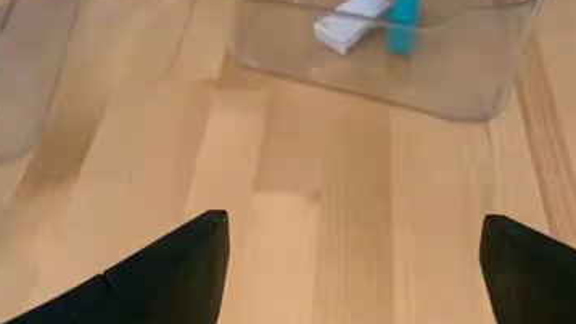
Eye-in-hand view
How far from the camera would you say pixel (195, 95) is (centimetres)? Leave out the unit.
43.2
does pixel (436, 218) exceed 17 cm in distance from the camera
yes
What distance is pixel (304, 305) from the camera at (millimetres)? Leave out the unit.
308
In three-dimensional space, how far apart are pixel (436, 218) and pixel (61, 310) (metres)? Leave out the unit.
0.289
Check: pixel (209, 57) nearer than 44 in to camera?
yes
